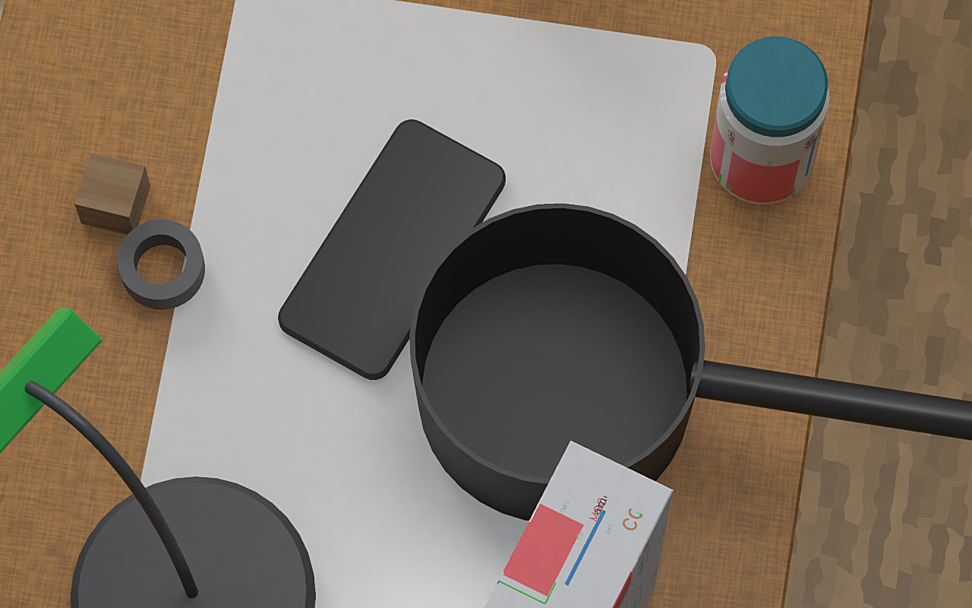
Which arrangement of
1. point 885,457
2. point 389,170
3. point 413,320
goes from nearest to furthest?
point 413,320 < point 389,170 < point 885,457

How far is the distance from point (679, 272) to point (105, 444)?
37.5cm

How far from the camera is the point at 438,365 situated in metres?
2.000

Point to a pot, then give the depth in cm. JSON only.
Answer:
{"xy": [591, 357], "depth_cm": 200.1}

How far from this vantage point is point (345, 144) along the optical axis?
2.050 metres

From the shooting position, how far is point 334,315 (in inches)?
78.97

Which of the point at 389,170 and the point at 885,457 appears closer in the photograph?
the point at 389,170

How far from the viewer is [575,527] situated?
5.717ft

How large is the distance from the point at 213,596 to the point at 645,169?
376mm

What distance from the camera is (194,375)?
2.003 m

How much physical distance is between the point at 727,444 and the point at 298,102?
341 millimetres

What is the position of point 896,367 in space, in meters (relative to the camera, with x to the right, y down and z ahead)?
(0.352, 0.054, 2.847)

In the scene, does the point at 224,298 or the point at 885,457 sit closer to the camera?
the point at 224,298

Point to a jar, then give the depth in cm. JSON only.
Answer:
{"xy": [769, 120], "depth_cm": 192.3}

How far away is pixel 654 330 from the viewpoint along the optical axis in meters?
2.007

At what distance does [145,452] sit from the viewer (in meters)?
1.988

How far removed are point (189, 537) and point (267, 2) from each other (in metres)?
0.353

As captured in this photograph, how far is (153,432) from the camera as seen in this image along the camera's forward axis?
199.1 centimetres

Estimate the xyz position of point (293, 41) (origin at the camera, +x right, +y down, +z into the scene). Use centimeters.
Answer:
(-12.0, -16.4, 207.3)
